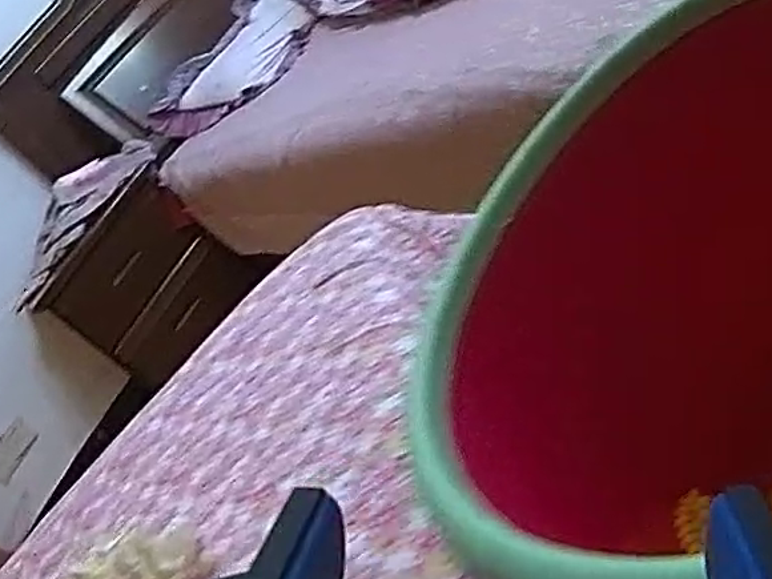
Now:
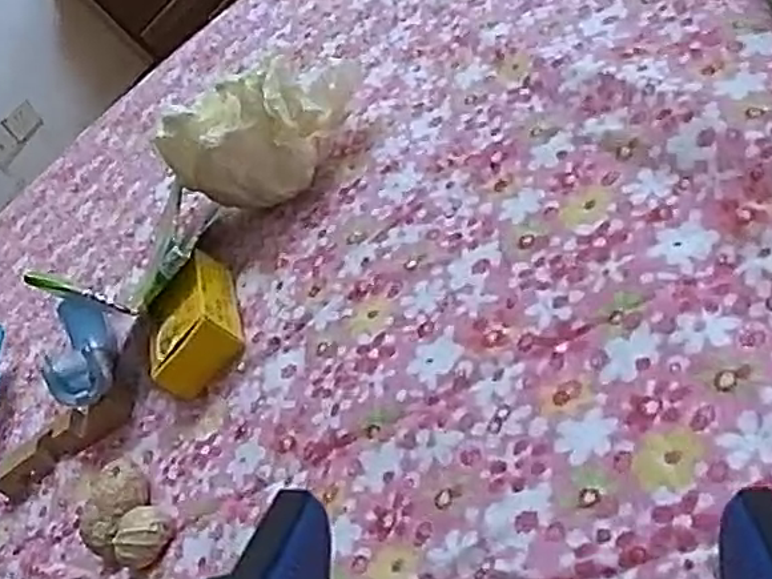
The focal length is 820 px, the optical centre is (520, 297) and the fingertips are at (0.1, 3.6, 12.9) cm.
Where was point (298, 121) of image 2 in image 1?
[157, 575]
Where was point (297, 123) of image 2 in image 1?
[156, 576]
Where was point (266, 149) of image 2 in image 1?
out of view
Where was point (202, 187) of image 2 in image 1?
out of view
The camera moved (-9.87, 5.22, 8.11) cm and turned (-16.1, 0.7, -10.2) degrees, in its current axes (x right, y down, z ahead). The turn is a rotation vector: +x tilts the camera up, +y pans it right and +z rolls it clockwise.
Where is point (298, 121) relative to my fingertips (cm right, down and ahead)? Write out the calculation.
Same point in image 1: (157, 575)
Lens distortion: too large to triangulate
Estimated depth ≈ 23.8 cm
Right of the camera ≈ -6.7 cm
Down from the camera ≈ -5.3 cm
Offset = (right, down, depth) - fingertips = (-6.7, -5.3, 23.8) - (0.1, 3.6, 12.9) = (-6.8, -8.9, 10.9) cm
Between the fingers? no
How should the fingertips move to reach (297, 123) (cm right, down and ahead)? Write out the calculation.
Same point in image 1: (156, 576)
Lens distortion: too large to triangulate
Estimated depth ≈ 23.8 cm
Right of the camera ≈ -6.8 cm
Down from the camera ≈ -5.3 cm
Offset = (right, down, depth) - fingertips = (-6.8, -5.3, 23.8) - (0.1, 3.6, 12.9) = (-6.9, -8.9, 10.9) cm
Between the fingers? no
